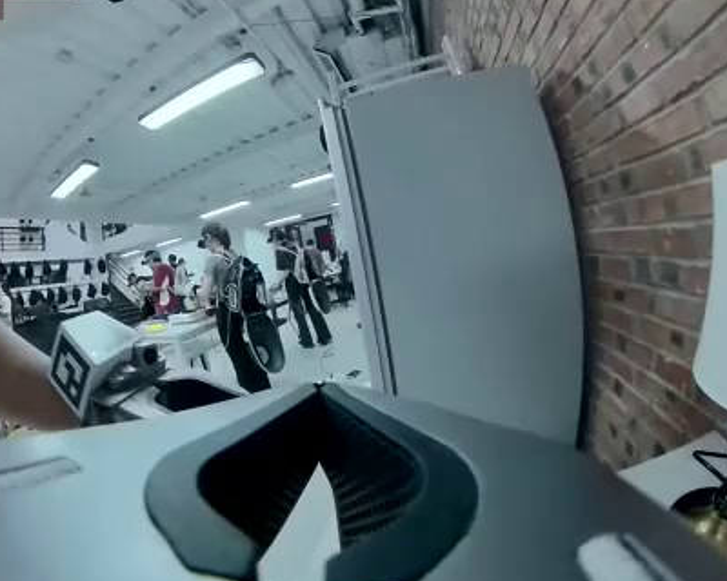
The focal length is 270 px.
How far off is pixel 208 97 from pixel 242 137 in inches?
64.22

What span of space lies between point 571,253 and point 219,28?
2178mm

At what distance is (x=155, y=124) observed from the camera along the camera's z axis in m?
1.653

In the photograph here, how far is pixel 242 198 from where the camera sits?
4.003 metres

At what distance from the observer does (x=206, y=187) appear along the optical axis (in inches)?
151.81

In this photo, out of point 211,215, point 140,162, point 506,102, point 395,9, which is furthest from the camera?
point 211,215

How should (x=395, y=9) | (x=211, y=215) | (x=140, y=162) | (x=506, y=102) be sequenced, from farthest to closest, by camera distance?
(x=211, y=215), (x=140, y=162), (x=395, y=9), (x=506, y=102)

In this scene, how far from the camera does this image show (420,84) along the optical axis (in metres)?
0.561

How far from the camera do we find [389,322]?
2.220 ft

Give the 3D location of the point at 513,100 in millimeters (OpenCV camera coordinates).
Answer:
(377, -442, 538)

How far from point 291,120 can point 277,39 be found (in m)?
1.435

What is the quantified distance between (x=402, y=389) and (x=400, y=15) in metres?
1.976

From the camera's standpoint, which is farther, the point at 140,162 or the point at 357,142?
the point at 140,162

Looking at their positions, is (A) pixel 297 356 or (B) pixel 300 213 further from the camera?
(B) pixel 300 213

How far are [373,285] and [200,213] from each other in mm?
4332

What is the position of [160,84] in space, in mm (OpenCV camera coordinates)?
(-1731, -1768, 1589)

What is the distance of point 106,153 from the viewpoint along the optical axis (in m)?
2.217

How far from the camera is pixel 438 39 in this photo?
4.197ft

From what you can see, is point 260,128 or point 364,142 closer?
point 364,142

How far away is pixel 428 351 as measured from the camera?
0.675 metres

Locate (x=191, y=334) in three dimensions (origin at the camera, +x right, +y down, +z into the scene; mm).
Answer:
(-1247, 357, 1792)

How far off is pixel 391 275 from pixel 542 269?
1.180 ft

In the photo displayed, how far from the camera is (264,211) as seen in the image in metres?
4.151
